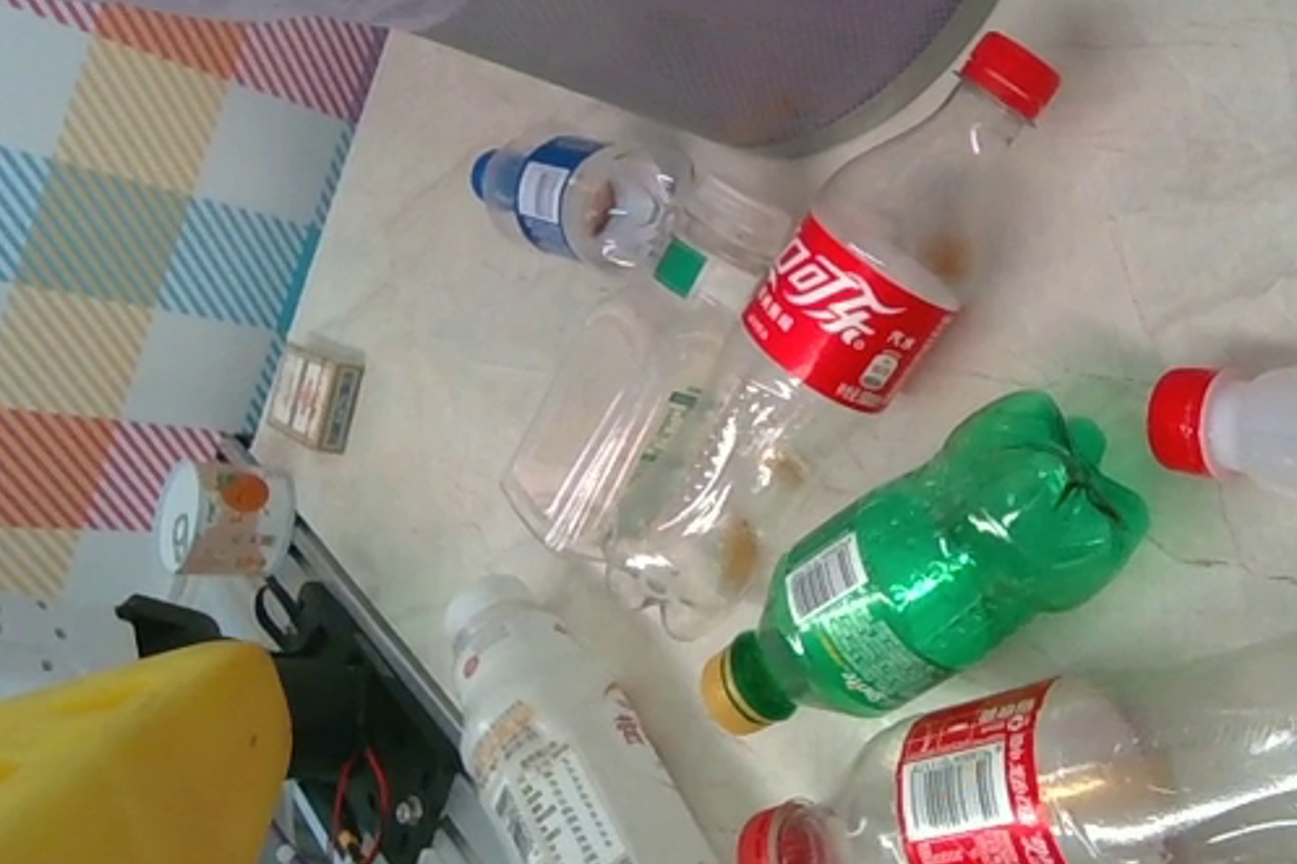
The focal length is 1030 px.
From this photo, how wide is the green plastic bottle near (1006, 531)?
2.3 inches
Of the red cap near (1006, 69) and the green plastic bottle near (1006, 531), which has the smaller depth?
The green plastic bottle
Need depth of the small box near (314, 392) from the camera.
26.0 inches
